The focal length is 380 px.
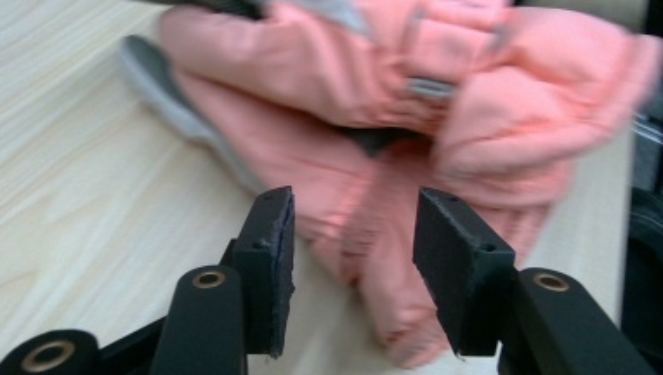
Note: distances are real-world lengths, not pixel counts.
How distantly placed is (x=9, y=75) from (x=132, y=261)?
0.455ft

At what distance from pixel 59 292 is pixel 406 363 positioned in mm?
145

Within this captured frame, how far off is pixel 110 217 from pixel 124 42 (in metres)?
0.099

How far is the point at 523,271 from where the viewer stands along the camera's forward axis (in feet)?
0.237

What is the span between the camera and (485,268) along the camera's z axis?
0.239 ft

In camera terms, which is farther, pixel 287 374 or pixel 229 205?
pixel 229 205

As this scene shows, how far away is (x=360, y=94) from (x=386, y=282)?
2.83 inches

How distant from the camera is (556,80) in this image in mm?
135

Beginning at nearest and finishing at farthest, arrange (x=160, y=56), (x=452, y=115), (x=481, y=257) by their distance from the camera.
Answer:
1. (x=481, y=257)
2. (x=452, y=115)
3. (x=160, y=56)

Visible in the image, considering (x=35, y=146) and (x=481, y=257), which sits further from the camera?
(x=35, y=146)

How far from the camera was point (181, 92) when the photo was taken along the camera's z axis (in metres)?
0.190

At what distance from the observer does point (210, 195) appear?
0.182 metres

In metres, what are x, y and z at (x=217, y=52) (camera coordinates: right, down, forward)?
(-0.048, -0.057, 0.158)

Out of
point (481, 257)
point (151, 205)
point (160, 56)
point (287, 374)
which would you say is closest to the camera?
point (481, 257)

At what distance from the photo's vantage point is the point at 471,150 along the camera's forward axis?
11.8 centimetres

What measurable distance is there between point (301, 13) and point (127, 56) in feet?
0.359

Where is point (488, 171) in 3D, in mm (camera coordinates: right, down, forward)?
(49, -5, 118)

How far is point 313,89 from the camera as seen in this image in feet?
0.488

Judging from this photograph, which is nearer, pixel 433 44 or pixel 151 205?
pixel 433 44

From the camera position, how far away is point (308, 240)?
6.93 inches

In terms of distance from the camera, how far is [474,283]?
0.074 metres

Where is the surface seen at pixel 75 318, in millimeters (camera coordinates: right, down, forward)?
(-103, 53, 147)

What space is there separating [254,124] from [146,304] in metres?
0.090
